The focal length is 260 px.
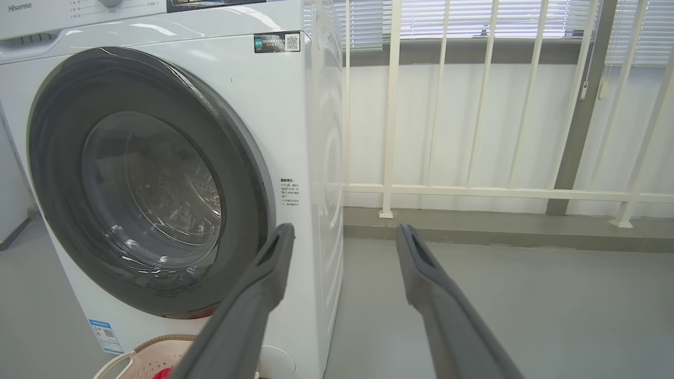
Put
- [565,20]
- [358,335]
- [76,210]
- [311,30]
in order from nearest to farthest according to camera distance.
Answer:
[311,30], [76,210], [358,335], [565,20]

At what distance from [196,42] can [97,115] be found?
0.22 meters

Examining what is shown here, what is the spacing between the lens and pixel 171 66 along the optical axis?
0.36m

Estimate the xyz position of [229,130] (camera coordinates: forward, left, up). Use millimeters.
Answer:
(361, 148, 80)

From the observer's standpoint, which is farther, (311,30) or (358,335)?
(358,335)

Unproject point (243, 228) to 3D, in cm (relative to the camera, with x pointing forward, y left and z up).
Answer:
(41.0, 14.5, -6.5)

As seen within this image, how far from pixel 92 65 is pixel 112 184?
25.8 cm

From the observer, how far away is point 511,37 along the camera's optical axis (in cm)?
105.1

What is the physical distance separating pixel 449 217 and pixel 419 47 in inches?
31.81

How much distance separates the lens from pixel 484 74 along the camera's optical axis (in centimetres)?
107.7

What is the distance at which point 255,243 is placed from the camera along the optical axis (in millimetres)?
409

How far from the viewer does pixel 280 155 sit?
1.324 ft

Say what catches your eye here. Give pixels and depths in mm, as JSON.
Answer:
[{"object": "white railing", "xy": [474, 190], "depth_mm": 1197}]

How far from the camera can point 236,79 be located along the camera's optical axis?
37.9cm

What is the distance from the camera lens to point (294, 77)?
0.37 metres

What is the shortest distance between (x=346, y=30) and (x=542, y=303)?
123.9 cm

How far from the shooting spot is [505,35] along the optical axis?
3.451ft
